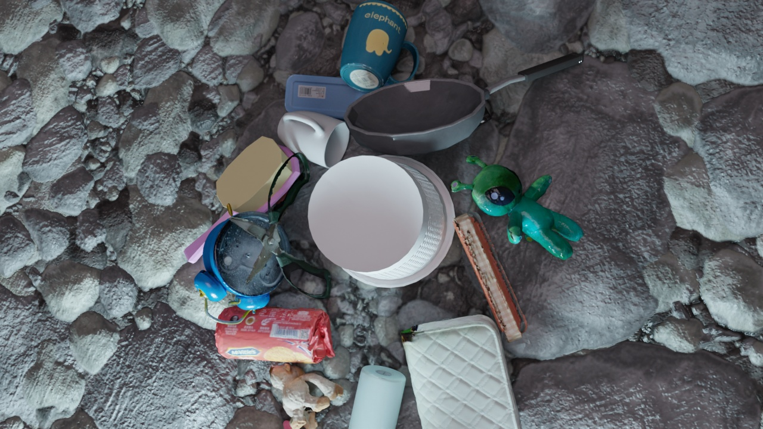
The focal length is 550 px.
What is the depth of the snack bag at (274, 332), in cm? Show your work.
Edge pixels: (214, 334), (332, 338)
Real span across the line of sight: about 17.1 cm
Apparent span = sqrt((332 - 214)^2 + (338 - 334)^2) = 118 px
Depth = focal length * real span / apparent span = 550 * 17.1 / 118 = 79.7 cm
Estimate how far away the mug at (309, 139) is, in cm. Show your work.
Edge pixels: (278, 125), (346, 148)
Real span across the line of sight: about 10.4 cm
Apparent span = sqrt((346 - 278)^2 + (148 - 125)^2) = 72 px
Depth = focal length * real span / apparent span = 550 * 10.4 / 72 = 79.4 cm
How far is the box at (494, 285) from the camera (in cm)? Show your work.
Edge pixels: (463, 214), (519, 339)
Real span across the line of sight: about 18.9 cm
Apparent span = sqrt((519 - 463)^2 + (339 - 214)^2) = 137 px
Depth = focal length * real span / apparent span = 550 * 18.9 / 137 = 75.9 cm
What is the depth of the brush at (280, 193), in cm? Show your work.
Edge pixels: (293, 151), (192, 263)
Real span across the line of sight: about 22.4 cm
Apparent span = sqrt((293 - 192)^2 + (263 - 151)^2) = 151 px
Depth = focal length * real span / apparent span = 550 * 22.4 / 151 = 81.6 cm
